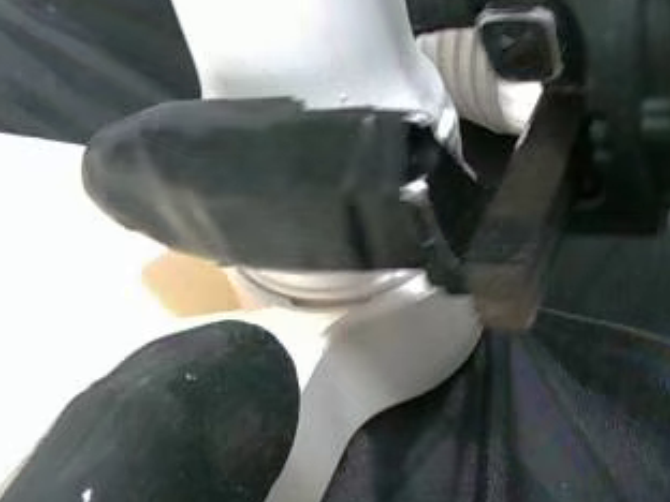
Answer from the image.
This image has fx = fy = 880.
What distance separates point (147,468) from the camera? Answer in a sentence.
Seen from the camera, point (147,468) lies at a depth of 0.071 metres.
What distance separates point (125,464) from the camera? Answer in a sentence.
Seen from the camera, point (125,464) lies at a depth of 0.070 metres.
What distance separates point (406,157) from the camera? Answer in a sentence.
Seen from the camera, point (406,157) lies at a depth of 0.126 metres.
